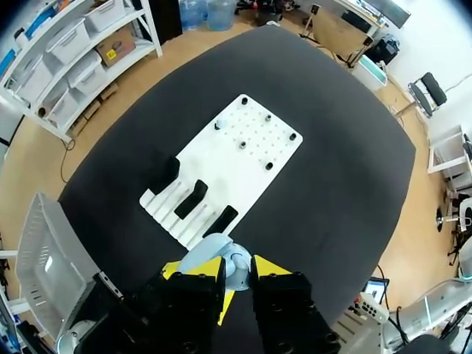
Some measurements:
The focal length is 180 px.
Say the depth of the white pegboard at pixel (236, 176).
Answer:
The white pegboard at pixel (236, 176) is at a depth of 30.9 centimetres.
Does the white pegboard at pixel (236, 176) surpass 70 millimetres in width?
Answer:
Yep
